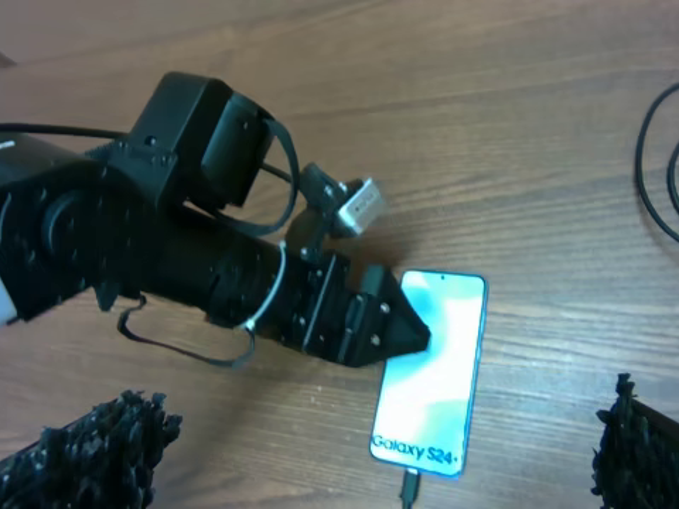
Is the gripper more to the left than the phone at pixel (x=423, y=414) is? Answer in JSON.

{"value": true}

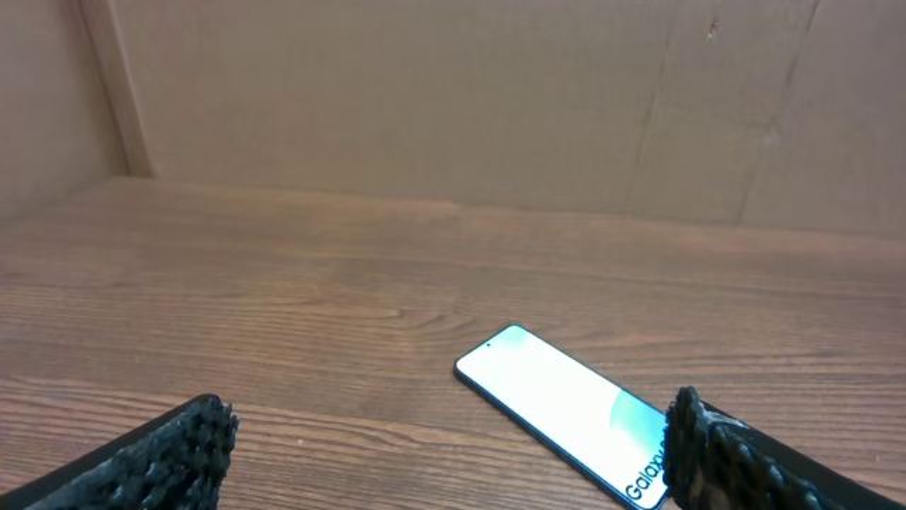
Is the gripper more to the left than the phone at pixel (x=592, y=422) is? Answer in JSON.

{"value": true}

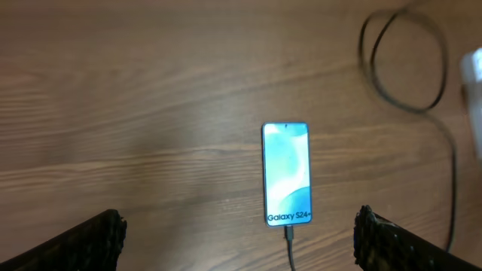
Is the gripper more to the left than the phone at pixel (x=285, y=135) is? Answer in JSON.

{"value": true}

